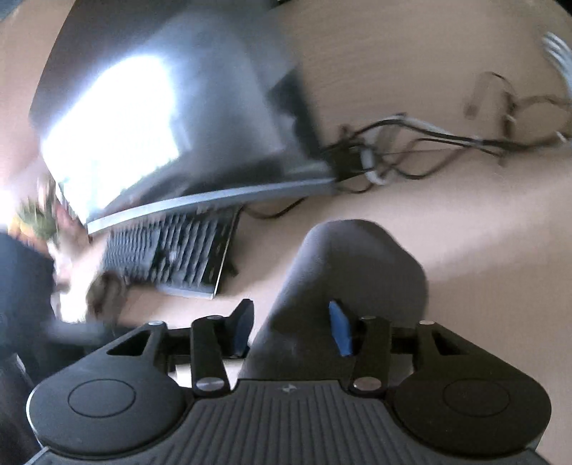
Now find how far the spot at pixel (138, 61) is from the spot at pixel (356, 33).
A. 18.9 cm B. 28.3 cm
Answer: B
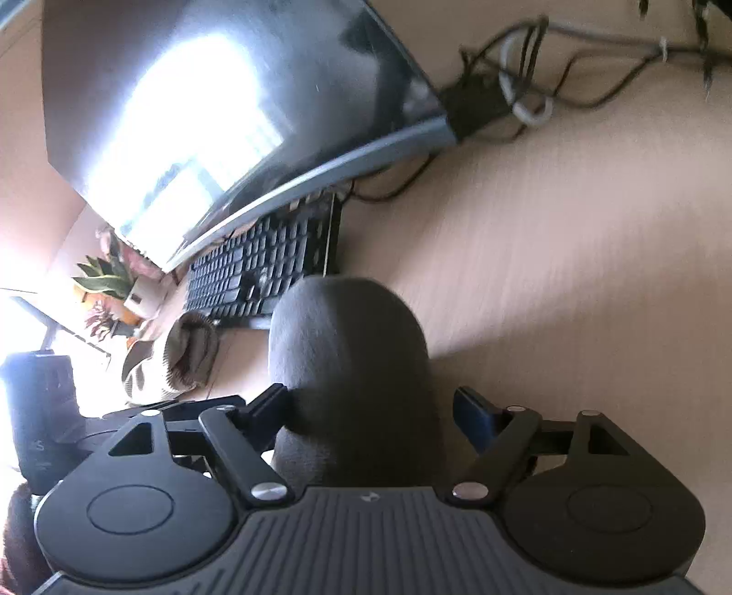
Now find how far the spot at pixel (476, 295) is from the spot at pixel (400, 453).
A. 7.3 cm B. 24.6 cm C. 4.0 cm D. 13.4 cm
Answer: D
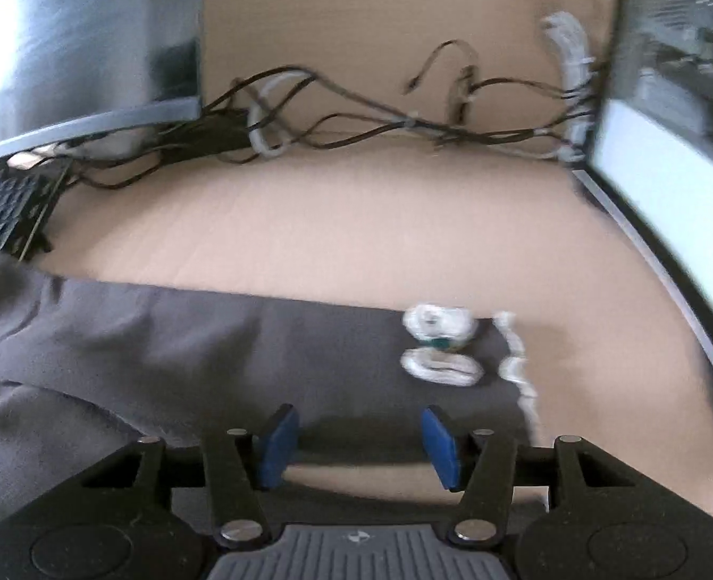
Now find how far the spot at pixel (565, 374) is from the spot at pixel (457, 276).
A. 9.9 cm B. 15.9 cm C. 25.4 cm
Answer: A
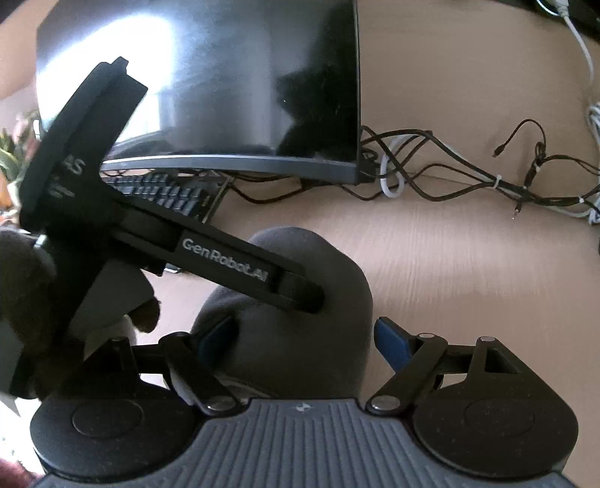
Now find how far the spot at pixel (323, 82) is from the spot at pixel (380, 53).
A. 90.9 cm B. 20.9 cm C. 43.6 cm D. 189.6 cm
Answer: B
